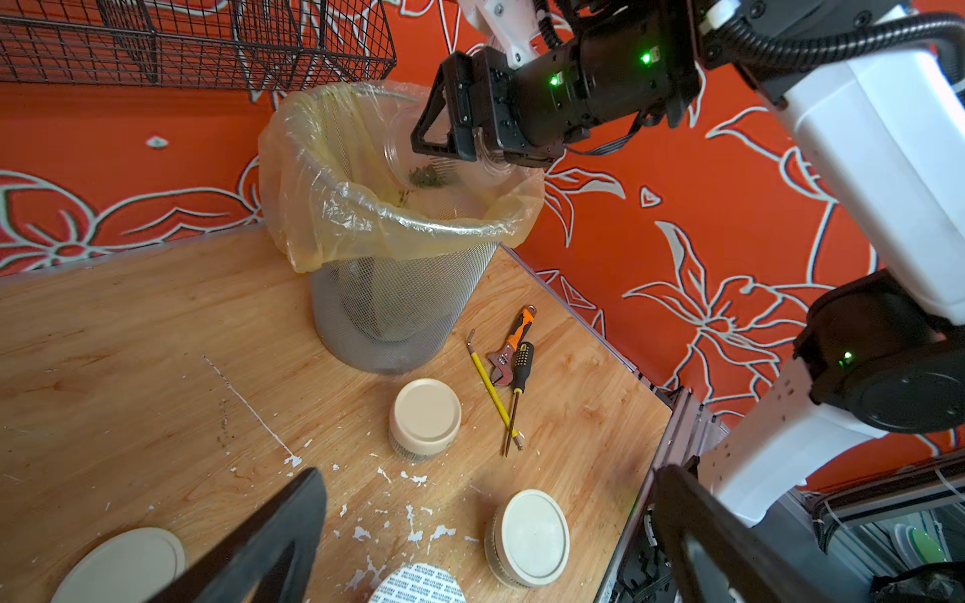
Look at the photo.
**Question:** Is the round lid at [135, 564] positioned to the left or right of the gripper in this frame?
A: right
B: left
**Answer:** B

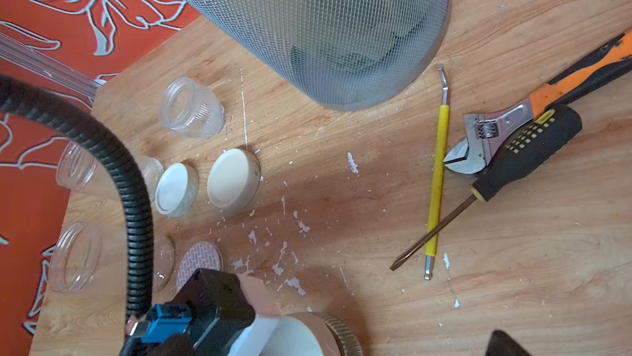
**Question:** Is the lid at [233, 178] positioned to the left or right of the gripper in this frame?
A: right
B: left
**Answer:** B

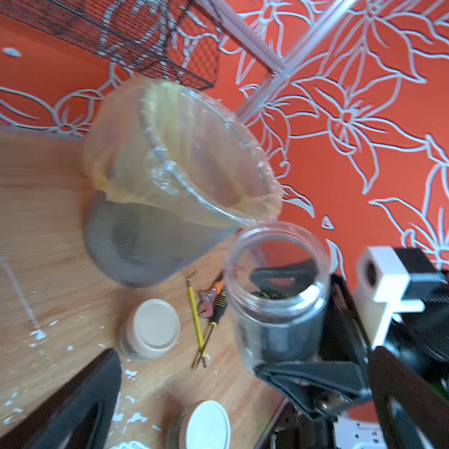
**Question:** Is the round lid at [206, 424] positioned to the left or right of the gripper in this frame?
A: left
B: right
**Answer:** A

